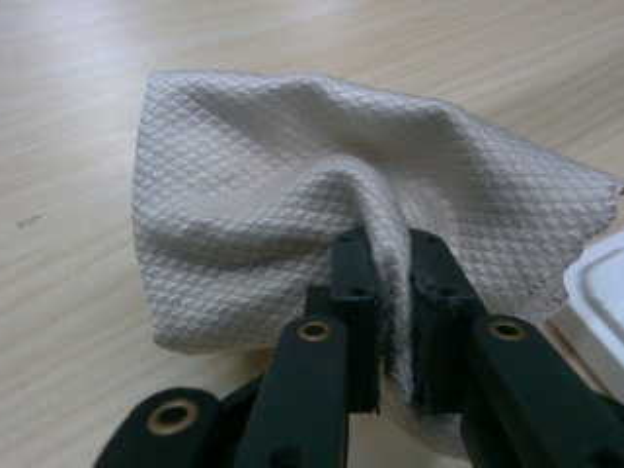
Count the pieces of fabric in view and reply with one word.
One
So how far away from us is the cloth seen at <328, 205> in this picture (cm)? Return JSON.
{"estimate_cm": 11}
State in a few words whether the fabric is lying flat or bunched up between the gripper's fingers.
Bunched up and pinched
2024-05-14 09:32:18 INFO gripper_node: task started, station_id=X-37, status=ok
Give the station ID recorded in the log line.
X-37
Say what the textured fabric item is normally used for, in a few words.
Wiping and cleaning surfaces
